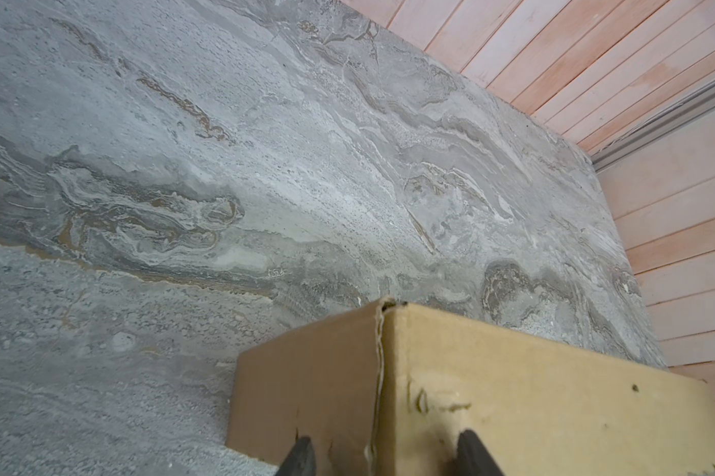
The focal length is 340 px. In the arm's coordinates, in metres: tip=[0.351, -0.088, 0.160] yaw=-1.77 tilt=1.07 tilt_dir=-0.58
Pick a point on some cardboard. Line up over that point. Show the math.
Cardboard: pixel (379, 379)
Where the gripper would land: (381, 455)
Offset right in the image ≈ -0.009 m
Offset up in the image ≈ 0.015 m
Image right, in the arm's axes = (cos(yaw), sin(yaw)) = (cos(-1.77), sin(-1.77)) = (-0.198, -0.980)
Image up, in the arm's axes = (-sin(yaw), cos(yaw)) = (0.980, -0.198)
Move = offset right × image right + offset up × image up = -0.009 × (-0.198, -0.980) + 0.015 × (0.980, -0.198) = (0.016, 0.006) m
New position = tip + move = (0.351, -0.088) + (0.016, 0.006) = (0.367, -0.082) m
Distance to move = √(0.016² + 0.006²) = 0.017 m
Lined up before moving (within 0.02 m)? 0.017 < 0.02, so yes
